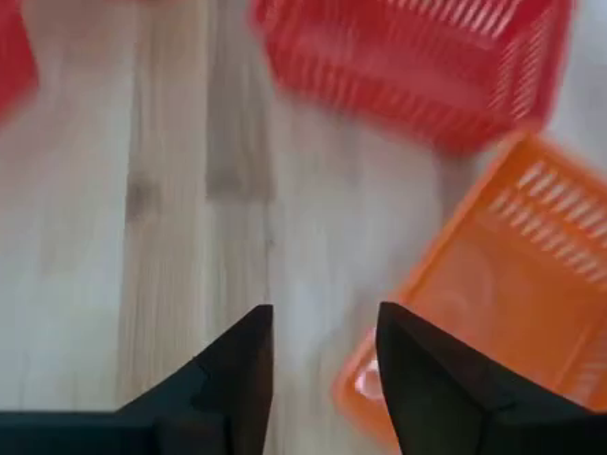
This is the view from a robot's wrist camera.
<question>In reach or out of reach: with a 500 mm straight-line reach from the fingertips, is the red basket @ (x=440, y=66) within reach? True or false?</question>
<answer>True</answer>
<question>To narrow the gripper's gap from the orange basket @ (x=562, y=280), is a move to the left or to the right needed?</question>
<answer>Right</answer>
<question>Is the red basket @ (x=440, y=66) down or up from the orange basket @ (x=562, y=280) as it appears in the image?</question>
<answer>Up</answer>
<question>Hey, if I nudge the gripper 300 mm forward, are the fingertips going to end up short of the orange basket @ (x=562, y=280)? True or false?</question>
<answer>False</answer>
